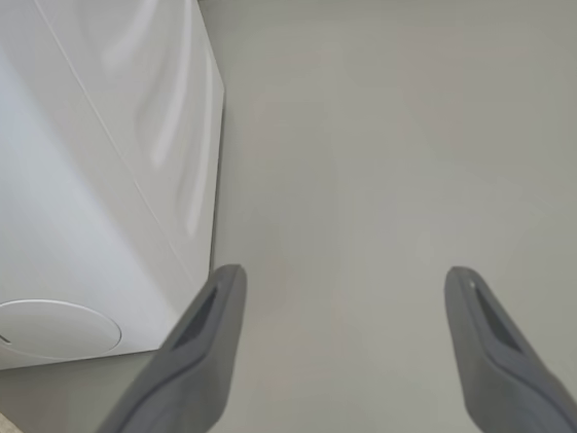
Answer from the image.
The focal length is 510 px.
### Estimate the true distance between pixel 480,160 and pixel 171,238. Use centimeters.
Around 34 centimeters, point to point.

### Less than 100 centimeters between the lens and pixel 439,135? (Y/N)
Y.

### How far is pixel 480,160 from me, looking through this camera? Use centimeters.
The depth is 55 centimeters.

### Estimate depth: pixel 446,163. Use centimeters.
It's 56 centimeters away.

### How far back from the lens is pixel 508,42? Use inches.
It's 27 inches away.

